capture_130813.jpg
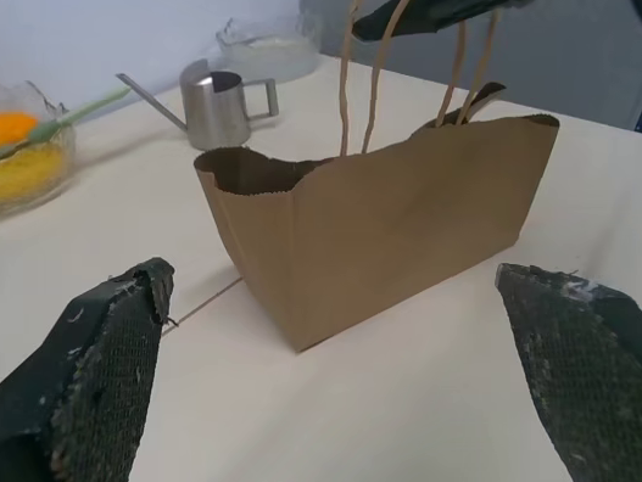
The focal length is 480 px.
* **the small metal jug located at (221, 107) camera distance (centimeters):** 53
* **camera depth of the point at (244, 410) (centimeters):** 29
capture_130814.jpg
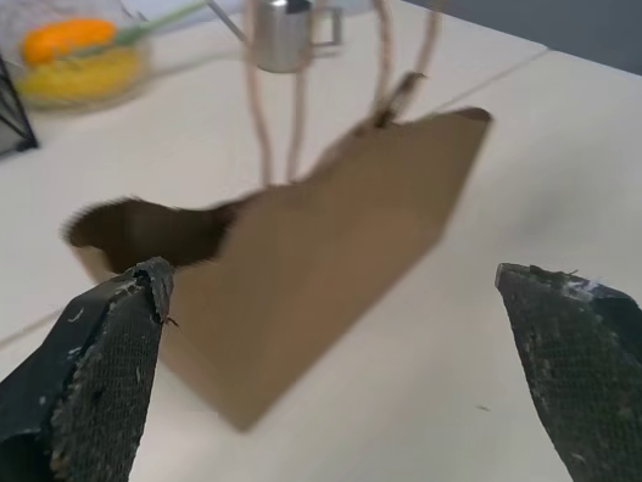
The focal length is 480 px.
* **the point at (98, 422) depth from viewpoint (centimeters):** 7
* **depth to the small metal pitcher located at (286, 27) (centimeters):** 55
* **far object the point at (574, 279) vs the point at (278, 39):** point at (278, 39)
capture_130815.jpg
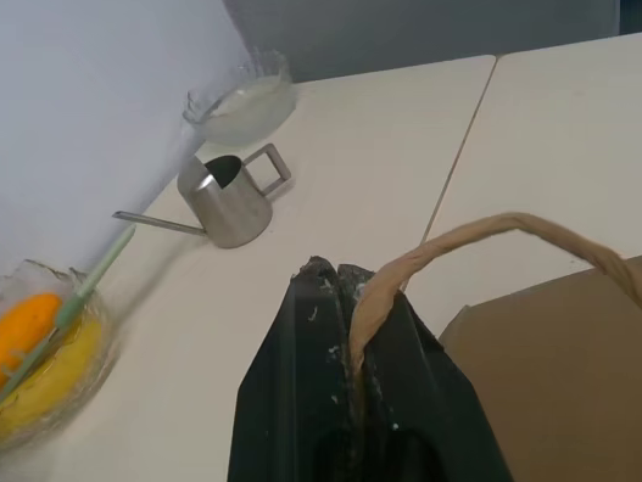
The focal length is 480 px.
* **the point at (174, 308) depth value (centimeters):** 47
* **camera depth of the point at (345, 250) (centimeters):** 43
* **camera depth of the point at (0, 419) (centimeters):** 37
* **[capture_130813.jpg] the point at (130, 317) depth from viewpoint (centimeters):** 8
